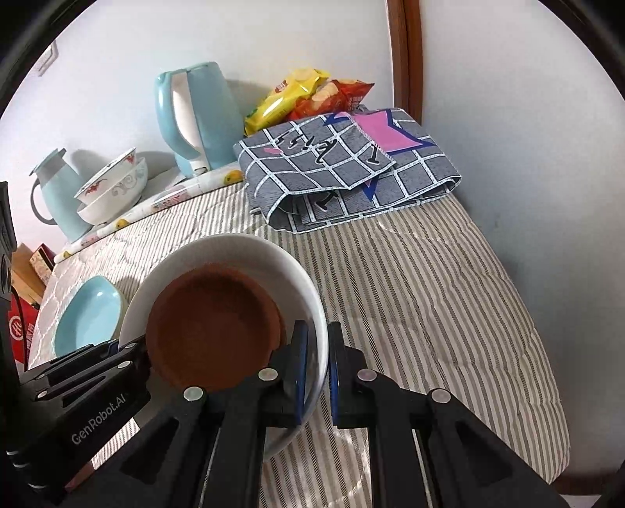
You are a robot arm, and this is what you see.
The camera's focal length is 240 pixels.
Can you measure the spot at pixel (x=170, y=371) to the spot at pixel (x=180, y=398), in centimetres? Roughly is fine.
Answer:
5 centimetres
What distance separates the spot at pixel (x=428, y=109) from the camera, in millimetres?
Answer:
403 millimetres
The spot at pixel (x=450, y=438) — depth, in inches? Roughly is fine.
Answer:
2 inches
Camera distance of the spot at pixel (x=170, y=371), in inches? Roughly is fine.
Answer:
4 inches
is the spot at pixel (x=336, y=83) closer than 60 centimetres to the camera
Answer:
yes
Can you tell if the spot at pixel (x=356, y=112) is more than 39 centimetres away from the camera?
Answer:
no
